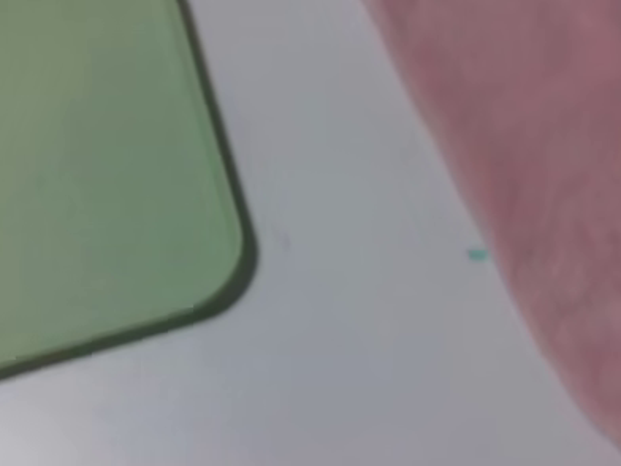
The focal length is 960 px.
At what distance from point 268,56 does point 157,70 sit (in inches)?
2.08

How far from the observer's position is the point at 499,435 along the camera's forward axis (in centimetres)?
39.3

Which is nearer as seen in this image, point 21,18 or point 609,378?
point 609,378

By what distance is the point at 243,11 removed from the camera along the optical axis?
1.534 feet

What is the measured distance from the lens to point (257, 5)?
1.539ft

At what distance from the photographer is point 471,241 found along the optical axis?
424mm

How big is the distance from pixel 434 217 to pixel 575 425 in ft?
0.343

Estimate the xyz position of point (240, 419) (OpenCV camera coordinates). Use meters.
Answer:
(-0.029, 0.076, 0.395)

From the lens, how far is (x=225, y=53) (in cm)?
45.9

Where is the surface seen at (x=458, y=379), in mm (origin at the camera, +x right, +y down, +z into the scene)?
(61, 61, 401)

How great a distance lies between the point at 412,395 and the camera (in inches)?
15.70

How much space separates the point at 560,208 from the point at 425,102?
7.8 centimetres

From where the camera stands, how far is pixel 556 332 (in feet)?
1.333

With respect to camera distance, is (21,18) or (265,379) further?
(21,18)

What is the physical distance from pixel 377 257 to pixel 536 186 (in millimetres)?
77

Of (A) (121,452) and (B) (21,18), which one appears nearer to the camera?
(A) (121,452)

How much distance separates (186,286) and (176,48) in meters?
0.120

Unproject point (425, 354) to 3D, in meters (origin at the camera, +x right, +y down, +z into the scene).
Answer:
(0.048, 0.051, 0.405)

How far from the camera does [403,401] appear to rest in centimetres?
39.8

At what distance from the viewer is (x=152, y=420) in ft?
1.295

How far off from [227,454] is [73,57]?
201 mm
